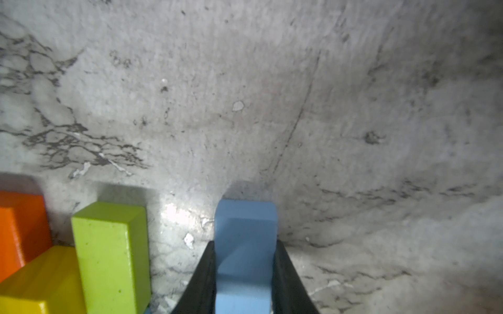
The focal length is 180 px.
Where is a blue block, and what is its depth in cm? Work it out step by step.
Pixel: (245, 219)
Edges: (216, 256), (273, 256)
Span in pixels = 273 - 216 = 57 px
Real span ≈ 2.7 cm
Depth = focal length · real span / span in pixels = 180 · 2.7 / 57 = 8.5 cm
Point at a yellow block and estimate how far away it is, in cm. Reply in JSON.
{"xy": [42, 289], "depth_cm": 8.3}
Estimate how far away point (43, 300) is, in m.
0.079
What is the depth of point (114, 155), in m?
0.092
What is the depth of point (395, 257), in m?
0.091
